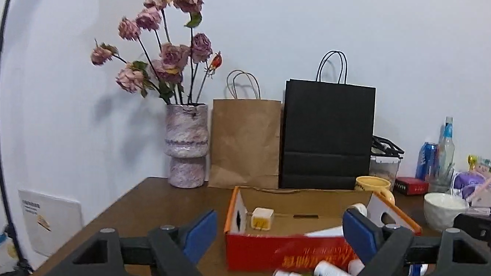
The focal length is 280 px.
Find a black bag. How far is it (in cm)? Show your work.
Location: (328, 120)
Edge pixels: (283, 117), (373, 123)
Size in the image = sqrt((373 - 283)**2 + (123 - 117)**2) = 90 px
Physical size ~ 26.0 cm
Depth = focal length * physical size / size in the image = 280 * 26.0 / 90 = 80.9 cm
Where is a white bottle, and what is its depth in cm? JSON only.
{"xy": [326, 270], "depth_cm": 38.1}
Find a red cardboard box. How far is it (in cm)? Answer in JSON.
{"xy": [293, 245], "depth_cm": 39.6}
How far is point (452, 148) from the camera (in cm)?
86.0
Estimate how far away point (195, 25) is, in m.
0.553
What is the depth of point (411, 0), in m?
0.813
